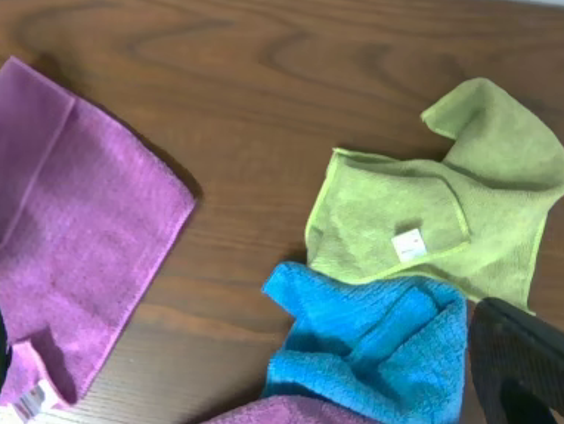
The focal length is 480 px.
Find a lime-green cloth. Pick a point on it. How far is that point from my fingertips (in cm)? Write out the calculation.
Where the fingertips would meet: at (229, 337), depth ≈ 9.5 cm
Lime-green cloth: at (476, 198), depth ≈ 36.4 cm
Forward = object depth - fingertip depth = 36.4 - 9.5 = 26.9 cm
Right of the fingertips ≈ 18.8 cm
Down from the fingertips ≈ -0.7 cm
Distance = sqrt(forward^2 + right^2 + down^2) = sqrt(26.9^2 + 18.8^2 + (-0.7)^2) = 32.8 cm
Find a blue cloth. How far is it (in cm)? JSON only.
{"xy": [371, 355], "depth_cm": 37.4}
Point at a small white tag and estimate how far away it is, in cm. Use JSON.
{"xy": [406, 243], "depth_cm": 37.4}
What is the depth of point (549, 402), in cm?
7.2
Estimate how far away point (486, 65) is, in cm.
44.4
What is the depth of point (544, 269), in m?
0.41
